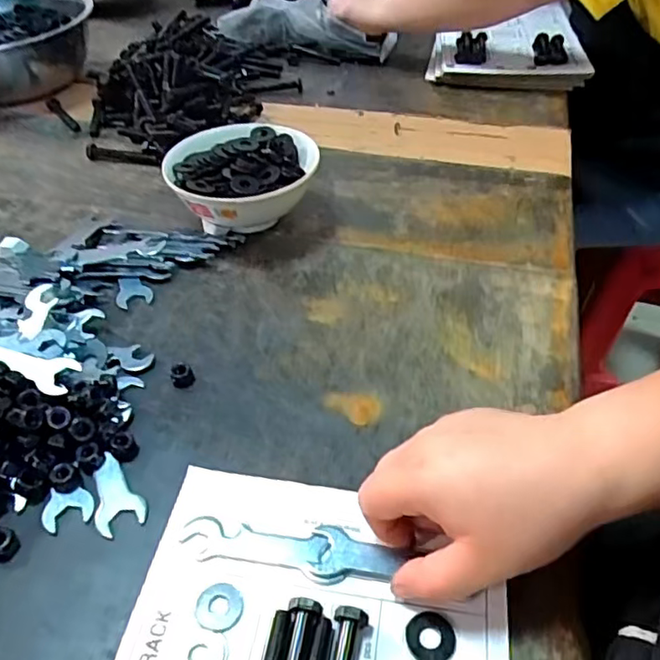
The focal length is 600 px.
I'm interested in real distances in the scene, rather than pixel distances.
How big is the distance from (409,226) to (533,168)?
179 millimetres

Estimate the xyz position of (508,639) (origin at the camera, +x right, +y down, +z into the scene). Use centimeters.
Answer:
(9.0, 15.6, 30.2)

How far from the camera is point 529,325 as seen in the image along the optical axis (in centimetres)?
47.0

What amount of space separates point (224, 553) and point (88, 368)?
0.582 ft

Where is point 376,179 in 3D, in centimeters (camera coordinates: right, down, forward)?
(4.9, -16.0, 63.8)

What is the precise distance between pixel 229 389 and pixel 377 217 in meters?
0.25

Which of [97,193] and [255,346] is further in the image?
[97,193]

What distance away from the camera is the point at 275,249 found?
546mm

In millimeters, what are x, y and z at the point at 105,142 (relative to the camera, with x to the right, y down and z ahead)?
(-267, -223, 713)

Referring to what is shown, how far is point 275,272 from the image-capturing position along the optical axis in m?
0.52

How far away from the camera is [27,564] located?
0.34 meters

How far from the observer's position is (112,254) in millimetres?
517

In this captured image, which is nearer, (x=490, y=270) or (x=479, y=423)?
(x=479, y=423)

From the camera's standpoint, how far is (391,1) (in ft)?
2.69

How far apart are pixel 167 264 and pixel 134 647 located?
315 mm

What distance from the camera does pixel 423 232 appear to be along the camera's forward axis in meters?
0.56

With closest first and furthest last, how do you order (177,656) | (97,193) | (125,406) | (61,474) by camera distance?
(177,656) < (61,474) < (125,406) < (97,193)

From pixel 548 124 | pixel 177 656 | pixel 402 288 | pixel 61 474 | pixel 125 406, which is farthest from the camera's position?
pixel 548 124

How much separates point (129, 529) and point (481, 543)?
8.06 inches

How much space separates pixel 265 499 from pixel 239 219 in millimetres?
261

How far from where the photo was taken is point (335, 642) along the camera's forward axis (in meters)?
0.30

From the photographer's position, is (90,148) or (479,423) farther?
(90,148)

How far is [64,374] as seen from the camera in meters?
0.41
